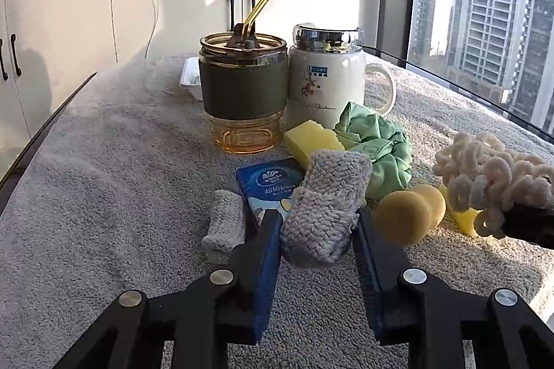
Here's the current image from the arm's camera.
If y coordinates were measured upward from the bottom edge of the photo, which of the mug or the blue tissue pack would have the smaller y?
the blue tissue pack
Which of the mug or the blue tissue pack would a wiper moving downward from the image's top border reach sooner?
the mug
